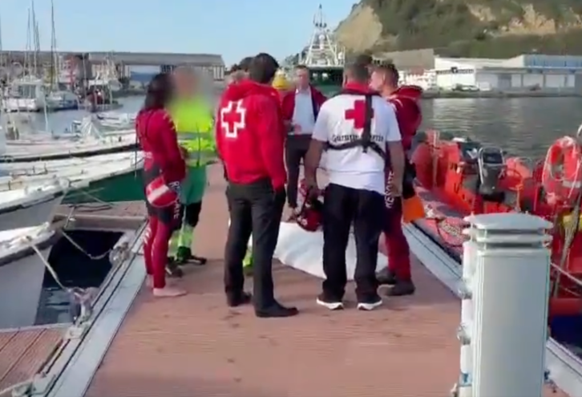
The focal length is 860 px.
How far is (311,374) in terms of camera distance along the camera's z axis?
4695 millimetres

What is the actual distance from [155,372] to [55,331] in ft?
5.94

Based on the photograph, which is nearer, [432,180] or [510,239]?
[510,239]

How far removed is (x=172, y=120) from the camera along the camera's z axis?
607cm

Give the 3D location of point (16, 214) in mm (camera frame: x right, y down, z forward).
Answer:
(-3457, 202, 10805)

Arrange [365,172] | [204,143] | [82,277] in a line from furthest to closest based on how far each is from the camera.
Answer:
[82,277] → [204,143] → [365,172]

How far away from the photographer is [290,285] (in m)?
6.62

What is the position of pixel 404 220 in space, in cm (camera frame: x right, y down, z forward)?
(88, 17, 667)

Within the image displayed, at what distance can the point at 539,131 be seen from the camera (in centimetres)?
4688

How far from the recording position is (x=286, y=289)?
6535mm

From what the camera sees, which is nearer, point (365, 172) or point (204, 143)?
point (365, 172)

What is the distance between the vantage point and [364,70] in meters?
5.52

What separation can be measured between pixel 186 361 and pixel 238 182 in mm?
1242

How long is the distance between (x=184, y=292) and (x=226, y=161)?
4.33 ft

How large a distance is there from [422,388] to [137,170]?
436 inches

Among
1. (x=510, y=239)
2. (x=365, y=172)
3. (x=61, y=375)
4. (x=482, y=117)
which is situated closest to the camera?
(x=510, y=239)

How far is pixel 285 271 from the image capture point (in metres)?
7.05

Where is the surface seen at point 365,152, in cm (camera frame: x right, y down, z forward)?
(48, -29, 552)

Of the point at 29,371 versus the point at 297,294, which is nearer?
the point at 29,371

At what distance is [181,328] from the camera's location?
5570 millimetres

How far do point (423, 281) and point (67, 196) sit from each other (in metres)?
7.75

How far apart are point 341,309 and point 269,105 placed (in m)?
1.56

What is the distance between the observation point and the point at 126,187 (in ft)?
50.4
